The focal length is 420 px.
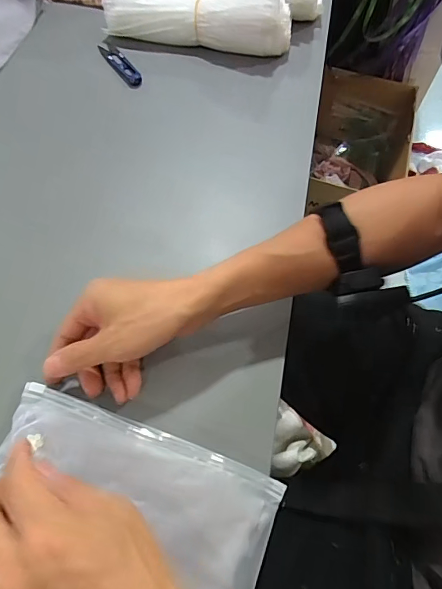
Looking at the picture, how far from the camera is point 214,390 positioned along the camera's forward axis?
0.381 metres

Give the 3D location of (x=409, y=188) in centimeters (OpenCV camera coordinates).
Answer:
(16.1, -9.3, 34.2)

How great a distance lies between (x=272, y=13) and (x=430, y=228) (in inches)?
14.76

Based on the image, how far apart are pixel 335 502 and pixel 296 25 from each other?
63.6 cm

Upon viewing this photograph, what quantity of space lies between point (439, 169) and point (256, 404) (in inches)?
51.21

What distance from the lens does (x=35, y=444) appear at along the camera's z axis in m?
0.336

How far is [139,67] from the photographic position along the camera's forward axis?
553mm

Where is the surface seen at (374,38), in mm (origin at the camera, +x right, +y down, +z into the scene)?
(423, -705, 1065)

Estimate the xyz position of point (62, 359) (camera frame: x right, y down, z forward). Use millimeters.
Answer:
(-122, 48, 341)

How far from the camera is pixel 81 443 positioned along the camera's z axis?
0.331 meters

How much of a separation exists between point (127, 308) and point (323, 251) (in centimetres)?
16.3

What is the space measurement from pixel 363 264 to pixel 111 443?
0.243 meters

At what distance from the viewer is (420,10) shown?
3.324 feet

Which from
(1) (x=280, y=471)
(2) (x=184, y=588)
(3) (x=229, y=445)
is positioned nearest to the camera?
(2) (x=184, y=588)

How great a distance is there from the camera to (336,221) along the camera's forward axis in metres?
0.335

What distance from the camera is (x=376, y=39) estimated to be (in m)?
1.067

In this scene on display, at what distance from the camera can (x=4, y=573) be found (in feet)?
0.770

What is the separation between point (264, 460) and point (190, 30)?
0.540 m

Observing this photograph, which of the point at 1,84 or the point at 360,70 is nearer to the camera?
the point at 1,84

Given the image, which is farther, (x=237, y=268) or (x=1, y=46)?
(x=1, y=46)

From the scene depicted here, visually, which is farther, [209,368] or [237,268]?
[209,368]

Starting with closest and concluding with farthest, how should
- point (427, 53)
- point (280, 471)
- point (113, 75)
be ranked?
point (113, 75) < point (280, 471) < point (427, 53)

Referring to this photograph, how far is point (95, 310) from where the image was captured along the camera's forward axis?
335 millimetres
